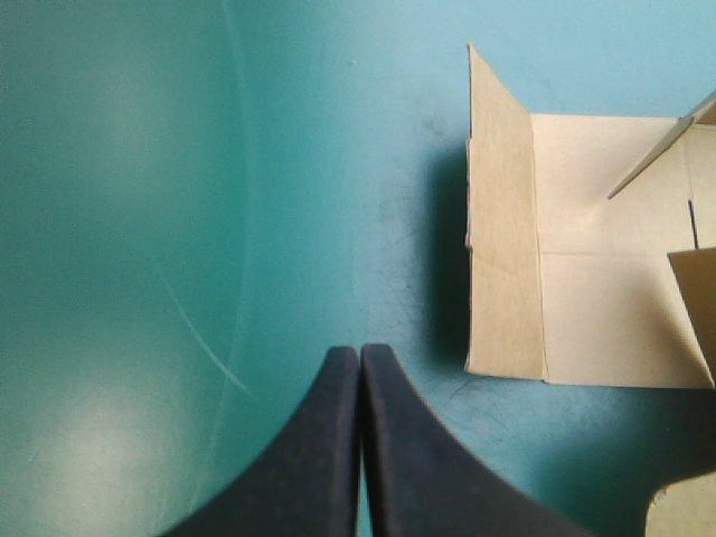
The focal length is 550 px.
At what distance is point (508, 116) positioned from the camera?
1.064 feet

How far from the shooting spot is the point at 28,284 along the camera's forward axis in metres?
0.34

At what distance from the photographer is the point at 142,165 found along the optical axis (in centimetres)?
36.5

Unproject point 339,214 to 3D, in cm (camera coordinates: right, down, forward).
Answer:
(-0.9, -1.7, 36.1)

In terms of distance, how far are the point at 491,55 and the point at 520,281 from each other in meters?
0.17

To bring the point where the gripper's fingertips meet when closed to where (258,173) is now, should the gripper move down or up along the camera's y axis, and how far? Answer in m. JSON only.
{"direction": "up", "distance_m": 0.076}

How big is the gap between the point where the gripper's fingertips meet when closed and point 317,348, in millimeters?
223

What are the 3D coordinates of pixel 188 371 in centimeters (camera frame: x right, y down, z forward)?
(-9.9, 7.9, 33.3)

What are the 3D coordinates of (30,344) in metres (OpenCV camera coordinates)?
(-0.193, 0.062, 0.334)

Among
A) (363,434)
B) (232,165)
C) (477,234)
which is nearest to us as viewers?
(363,434)

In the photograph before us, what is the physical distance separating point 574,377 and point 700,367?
78 mm

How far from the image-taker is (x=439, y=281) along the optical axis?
1.156 ft

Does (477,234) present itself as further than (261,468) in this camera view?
Yes

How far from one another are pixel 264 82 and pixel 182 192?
0.313 ft

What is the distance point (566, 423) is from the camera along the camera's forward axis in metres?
0.33

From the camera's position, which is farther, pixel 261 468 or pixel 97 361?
pixel 97 361

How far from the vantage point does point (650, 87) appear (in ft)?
1.28

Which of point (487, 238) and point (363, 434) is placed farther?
point (487, 238)

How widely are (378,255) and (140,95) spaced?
0.638 feet

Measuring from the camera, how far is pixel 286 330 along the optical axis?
34.1 centimetres

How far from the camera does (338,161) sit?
1.214 feet

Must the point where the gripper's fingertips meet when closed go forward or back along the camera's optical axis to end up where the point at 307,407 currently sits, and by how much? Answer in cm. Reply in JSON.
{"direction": "back", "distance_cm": 3.0}

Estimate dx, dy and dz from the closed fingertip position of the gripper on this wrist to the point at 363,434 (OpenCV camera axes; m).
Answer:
(0.000, 0.004, -0.018)

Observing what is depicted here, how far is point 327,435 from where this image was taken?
0.266 ft

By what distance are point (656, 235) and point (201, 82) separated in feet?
1.05

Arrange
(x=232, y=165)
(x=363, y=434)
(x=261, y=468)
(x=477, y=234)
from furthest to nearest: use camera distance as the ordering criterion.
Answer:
1. (x=232, y=165)
2. (x=477, y=234)
3. (x=363, y=434)
4. (x=261, y=468)

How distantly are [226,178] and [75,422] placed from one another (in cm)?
17.0
